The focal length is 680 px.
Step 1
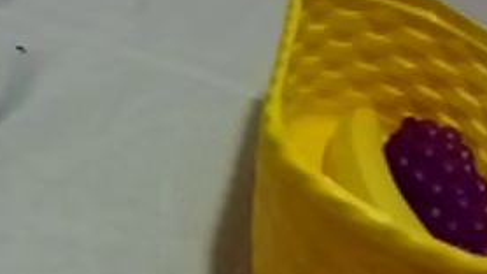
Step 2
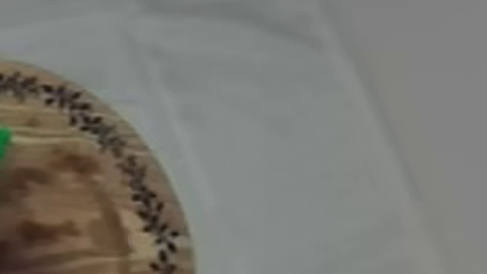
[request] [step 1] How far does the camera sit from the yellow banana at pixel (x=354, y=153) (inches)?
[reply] 15.1 inches
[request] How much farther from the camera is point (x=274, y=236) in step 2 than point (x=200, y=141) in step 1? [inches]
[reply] 4.6 inches
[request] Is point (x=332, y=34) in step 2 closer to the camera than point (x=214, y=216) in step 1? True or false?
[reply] false
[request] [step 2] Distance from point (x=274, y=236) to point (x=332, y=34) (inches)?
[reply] 8.8 inches
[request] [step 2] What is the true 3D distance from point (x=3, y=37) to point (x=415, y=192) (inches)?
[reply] 15.4 inches
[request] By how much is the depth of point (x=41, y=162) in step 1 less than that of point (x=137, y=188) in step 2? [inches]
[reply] 4.6 inches
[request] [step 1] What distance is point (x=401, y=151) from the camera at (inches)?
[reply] 15.8 inches
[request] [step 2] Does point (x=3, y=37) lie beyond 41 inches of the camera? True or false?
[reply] false
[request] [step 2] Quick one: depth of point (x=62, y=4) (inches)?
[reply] 20.9 inches
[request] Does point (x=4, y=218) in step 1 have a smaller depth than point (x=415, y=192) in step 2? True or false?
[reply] true
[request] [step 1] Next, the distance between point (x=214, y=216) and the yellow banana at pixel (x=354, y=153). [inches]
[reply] 3.4 inches
